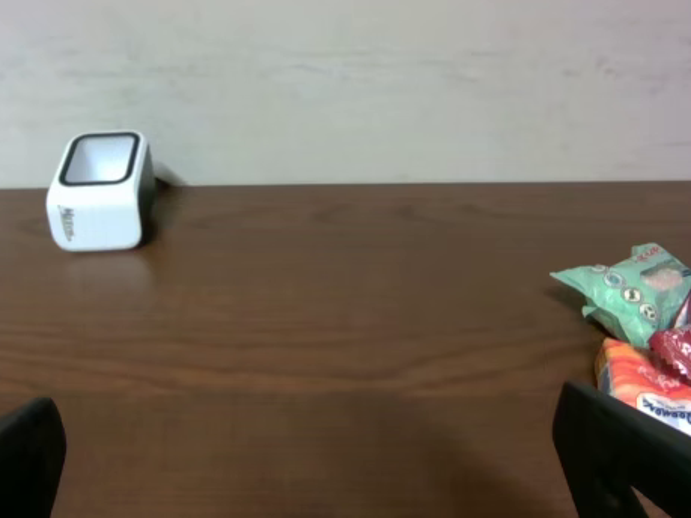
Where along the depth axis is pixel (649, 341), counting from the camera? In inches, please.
Roughly 12.0 in
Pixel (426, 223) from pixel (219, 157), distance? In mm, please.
Roughly 258 mm
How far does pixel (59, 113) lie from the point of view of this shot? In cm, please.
Roughly 53.7 cm
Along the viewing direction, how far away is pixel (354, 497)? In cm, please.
Roughly 25.9 cm
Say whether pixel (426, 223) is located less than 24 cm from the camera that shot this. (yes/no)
No
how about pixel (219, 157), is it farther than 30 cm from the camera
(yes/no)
Yes
